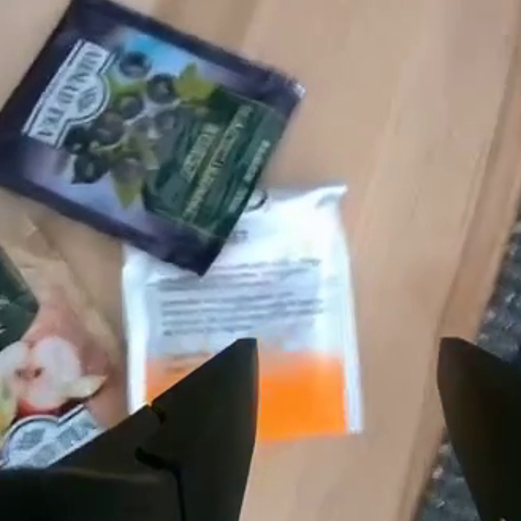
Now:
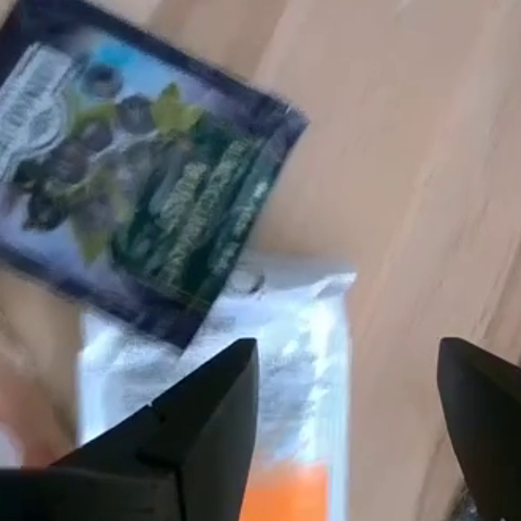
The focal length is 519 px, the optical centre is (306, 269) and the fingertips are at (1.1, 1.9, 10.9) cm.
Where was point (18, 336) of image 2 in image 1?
[71, 264]
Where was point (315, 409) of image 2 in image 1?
[324, 306]
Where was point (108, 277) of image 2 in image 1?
[141, 217]
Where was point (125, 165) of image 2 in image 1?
[154, 127]
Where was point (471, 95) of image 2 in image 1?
[428, 40]
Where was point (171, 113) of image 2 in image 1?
[191, 86]
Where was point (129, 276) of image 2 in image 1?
[157, 216]
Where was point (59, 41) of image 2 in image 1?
[99, 37]
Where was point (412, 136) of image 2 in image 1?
[383, 80]
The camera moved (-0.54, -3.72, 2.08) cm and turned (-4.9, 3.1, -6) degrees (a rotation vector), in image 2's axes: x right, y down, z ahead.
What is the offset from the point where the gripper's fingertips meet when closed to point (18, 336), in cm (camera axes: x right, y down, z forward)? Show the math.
Match in image 1: (71, 264)
Lens distortion: small
Corrected for the turn = (71, 264) rotated by (4.9, -3.1, 6) degrees = (39, 192)
Shift in y = 192 - 336 = -144 px
Pixels from centre = 192 - 269 = -77 px
Depth = (focal length · move down - pixels from centre · move ahead) / shift = (519 · (-3.72) - (-77) · 2.08) / (-144) = (-1930.68 - (-160.16)) / (-144) = -1770.52 / (-144) = 12.3 cm
Right of the camera = (x - centre x) · depth / focal length = (18 - 306) · 12.3 / 519 = -6.8 cm
Down from the camera = (y - centre y) · depth / focal length = (336 - 269) · 12.3 / 519 = 1.6 cm
Offset = (right, down, depth) - fingertips = (-6.8, 1.6, 12.3) - (1.1, 1.9, 10.9) = (-7.9, -0.3, 1.4) cm
Would closing now pinch that exact spot? no
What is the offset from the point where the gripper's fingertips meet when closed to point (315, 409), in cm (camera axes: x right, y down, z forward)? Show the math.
Match in image 1: (324, 306)
Lens distortion: small
Corrected for the turn = (324, 306) rotated by (4.9, -3.1, 6) degrees = (294, 262)
Shift in y = 262 - 409 = -147 px
Pixels from centre = 262 - 269 = -7 px
Depth = (focal length · move down - pixels from centre · move ahead) / shift = (519 · (-3.72) - (-7) · 2.08) / (-147) = (-1930.68 - (-14.56)) / (-147) = -1916.12 / (-147) = 13.0 cm
Right of the camera = (x - centre x) · depth / focal length = (315 - 306) · 13.0 / 519 = 0.2 cm
Down from the camera = (y - centre y) · depth / focal length = (409 - 269) · 13.0 / 519 = 3.5 cm
Offset = (right, down, depth) - fingertips = (0.2, 3.5, 13.0) - (1.1, 1.9, 10.9) = (-0.9, 1.6, 2.1) cm
Would closing now pinch that exact spot? no
